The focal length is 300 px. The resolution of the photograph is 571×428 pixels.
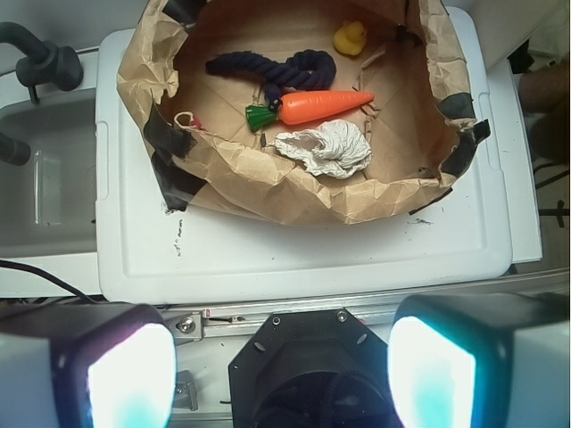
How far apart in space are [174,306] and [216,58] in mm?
250

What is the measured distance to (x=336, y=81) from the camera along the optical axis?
0.297 meters

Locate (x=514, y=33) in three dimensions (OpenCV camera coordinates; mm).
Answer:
(227, -173, 242)

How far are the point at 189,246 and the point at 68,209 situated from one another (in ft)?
0.453

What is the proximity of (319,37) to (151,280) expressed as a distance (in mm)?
301

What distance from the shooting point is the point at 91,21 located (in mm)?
286

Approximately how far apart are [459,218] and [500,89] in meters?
0.151

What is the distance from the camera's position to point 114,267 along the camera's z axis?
285 mm

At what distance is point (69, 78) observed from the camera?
0.291 meters

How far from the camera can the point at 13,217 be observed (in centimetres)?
29.9

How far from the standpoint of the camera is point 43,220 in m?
0.297

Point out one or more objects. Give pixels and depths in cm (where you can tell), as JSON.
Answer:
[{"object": "bag", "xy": [268, 192]}, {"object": "carrot", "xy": [323, 104], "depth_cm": 28.0}]

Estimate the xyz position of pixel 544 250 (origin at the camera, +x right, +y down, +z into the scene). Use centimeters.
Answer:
(28.6, 3.3, 28.2)

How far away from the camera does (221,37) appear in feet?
0.982

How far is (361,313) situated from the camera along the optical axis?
0.277 meters
